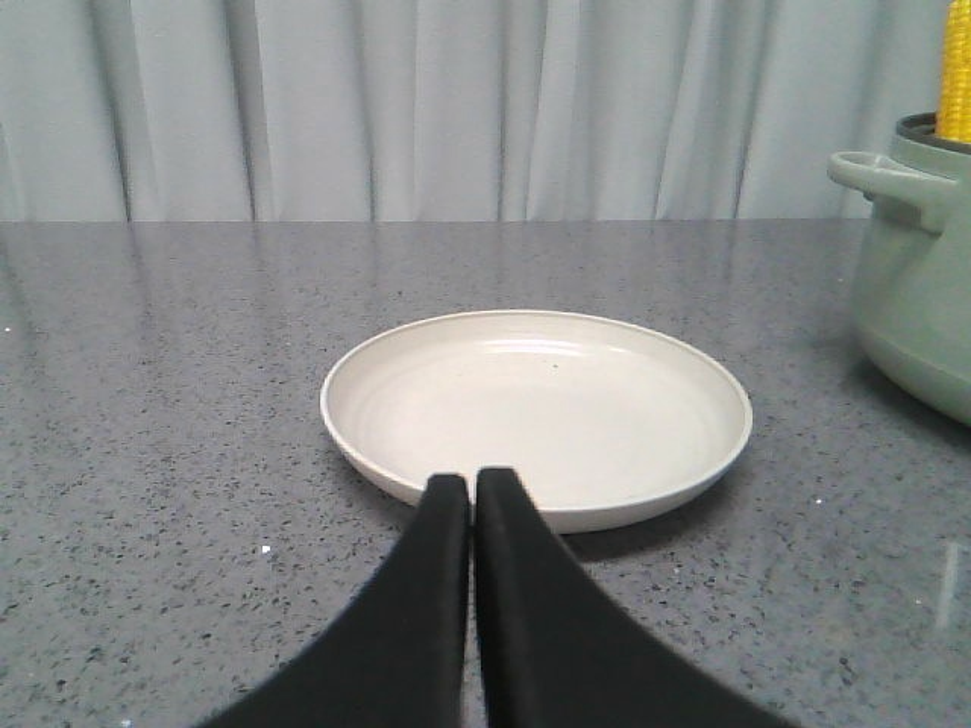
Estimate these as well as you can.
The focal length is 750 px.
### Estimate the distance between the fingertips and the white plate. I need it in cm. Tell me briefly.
Looks like 25.6 cm.

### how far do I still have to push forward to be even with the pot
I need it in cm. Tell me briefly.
Close to 23.6 cm.

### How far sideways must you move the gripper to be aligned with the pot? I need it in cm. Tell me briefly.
21.6 cm right, roughly.

